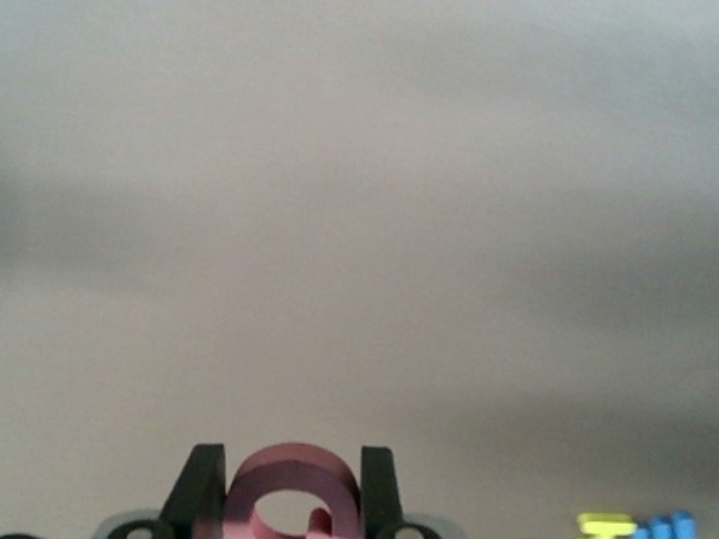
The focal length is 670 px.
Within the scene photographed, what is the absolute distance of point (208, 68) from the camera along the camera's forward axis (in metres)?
0.30

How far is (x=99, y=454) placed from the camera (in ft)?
1.23

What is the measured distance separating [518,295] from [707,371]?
0.400 ft

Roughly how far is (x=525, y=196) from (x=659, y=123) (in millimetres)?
71

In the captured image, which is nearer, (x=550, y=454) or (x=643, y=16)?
(x=643, y=16)

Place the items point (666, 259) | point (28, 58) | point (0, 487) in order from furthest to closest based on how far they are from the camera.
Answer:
1. point (0, 487)
2. point (666, 259)
3. point (28, 58)

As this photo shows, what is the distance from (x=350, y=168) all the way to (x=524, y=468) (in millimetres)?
208

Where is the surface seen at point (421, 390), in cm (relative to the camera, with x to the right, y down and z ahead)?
(3.4, 6.6, 37.3)

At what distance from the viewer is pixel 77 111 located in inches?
11.88

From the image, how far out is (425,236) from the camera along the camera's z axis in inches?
13.30

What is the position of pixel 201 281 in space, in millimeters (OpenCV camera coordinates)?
(-80, 6, 338)

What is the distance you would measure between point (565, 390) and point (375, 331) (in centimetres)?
11.5

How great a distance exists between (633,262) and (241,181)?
204mm

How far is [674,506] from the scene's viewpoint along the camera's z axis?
16.48 inches

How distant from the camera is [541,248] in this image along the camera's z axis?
34.5cm

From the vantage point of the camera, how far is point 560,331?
0.36 m

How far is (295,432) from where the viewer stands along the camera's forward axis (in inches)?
14.87

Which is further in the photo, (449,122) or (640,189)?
(640,189)

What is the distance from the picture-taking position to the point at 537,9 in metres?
0.30

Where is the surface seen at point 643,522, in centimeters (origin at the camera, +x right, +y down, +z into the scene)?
(17.4, 15.5, 42.2)

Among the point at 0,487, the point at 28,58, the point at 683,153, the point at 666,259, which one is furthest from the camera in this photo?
the point at 0,487

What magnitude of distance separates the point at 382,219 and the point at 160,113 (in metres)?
0.12
